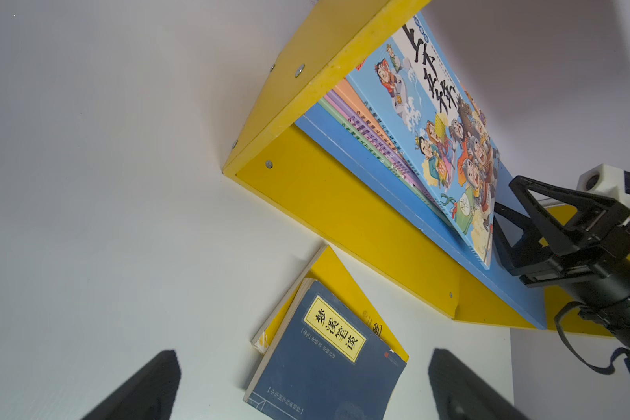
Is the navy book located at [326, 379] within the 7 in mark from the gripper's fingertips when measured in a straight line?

No.

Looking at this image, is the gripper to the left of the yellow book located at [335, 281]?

Yes.

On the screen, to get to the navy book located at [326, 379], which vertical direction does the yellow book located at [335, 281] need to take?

Down.

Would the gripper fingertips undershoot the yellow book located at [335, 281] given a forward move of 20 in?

No.

